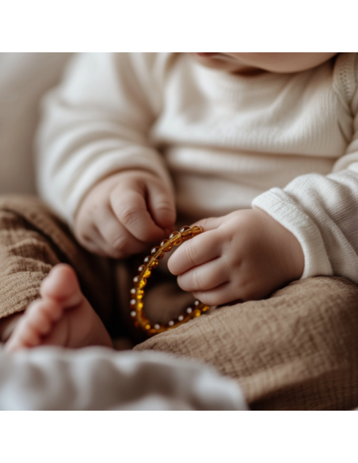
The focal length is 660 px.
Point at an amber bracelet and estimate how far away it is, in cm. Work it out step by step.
Pixel: (146, 275)
Edges: (150, 335), (174, 231)
Size in pixels = sqrt((174 - 150)^2 + (335 - 231)^2) = 107 px
Actual size: about 4.6 cm
Distance = focal length * actual size / size in pixels = 660 * 4.6 / 107 = 28.4 cm
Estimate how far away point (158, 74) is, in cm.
35.7
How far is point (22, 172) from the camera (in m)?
0.40
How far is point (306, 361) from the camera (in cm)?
22.2
